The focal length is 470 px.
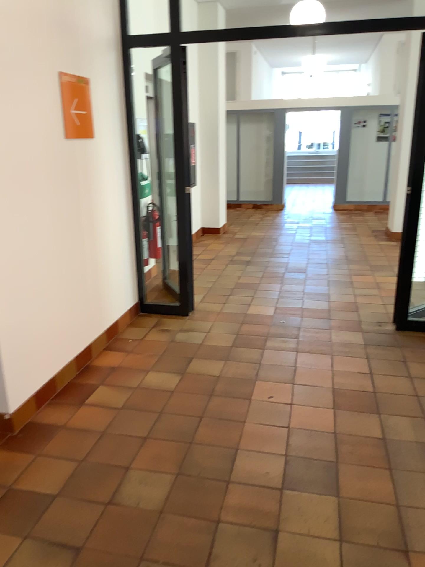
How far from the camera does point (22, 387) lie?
2729 mm

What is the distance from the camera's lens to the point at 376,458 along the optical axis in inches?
93.2

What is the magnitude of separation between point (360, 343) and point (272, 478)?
70.1 inches

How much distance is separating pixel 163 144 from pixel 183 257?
4.26 feet

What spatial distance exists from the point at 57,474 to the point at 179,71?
3116mm

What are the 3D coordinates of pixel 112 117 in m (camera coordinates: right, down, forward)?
(-0.79, -1.29, 3.78)

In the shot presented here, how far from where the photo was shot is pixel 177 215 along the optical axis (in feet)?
13.5

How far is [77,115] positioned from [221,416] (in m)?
2.20

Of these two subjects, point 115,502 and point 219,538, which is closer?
point 219,538

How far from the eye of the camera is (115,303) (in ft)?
13.4

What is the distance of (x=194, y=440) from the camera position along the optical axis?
2549mm

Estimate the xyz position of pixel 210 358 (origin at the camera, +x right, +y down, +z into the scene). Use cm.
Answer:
(-1, 61, 353)

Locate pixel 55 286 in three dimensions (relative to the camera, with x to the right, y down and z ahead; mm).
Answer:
(-1019, 55, 3064)

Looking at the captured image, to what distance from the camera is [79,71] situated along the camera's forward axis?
322 centimetres

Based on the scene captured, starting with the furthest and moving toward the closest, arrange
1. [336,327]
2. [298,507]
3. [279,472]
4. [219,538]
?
[336,327], [279,472], [298,507], [219,538]

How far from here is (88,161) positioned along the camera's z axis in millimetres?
3432

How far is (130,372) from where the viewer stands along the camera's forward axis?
3.34 meters

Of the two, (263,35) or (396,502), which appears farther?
(263,35)

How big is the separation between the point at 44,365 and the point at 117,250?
1.37 meters

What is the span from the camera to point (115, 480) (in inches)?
88.7

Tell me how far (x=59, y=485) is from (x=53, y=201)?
167cm

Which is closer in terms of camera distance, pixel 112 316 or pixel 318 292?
pixel 112 316

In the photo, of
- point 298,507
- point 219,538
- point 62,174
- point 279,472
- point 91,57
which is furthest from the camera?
point 91,57
